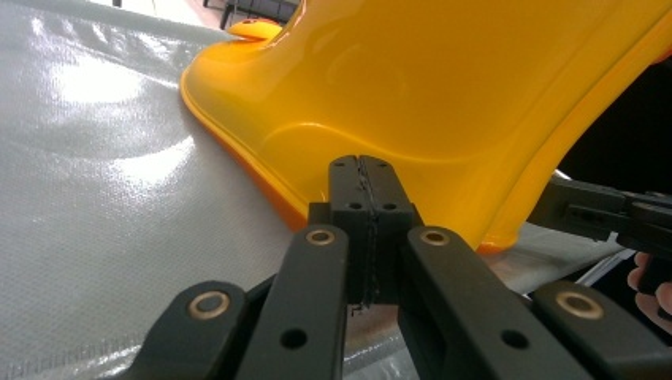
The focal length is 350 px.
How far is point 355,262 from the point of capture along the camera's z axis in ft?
0.30

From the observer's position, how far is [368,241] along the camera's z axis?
0.09 meters

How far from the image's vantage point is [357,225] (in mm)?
91

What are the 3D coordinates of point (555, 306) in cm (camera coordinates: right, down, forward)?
(3.8, 2.0, 5.9)

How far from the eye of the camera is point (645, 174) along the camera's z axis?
2.950 ft

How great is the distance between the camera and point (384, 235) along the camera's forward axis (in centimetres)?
9.0

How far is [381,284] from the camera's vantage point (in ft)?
0.31

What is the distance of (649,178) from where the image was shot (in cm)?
89.6

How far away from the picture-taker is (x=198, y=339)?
0.180ft

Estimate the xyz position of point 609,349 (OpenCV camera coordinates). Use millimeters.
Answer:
(42, 25, 53)

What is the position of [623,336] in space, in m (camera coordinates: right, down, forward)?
(0.046, 0.023, 0.055)

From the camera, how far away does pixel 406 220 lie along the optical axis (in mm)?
90
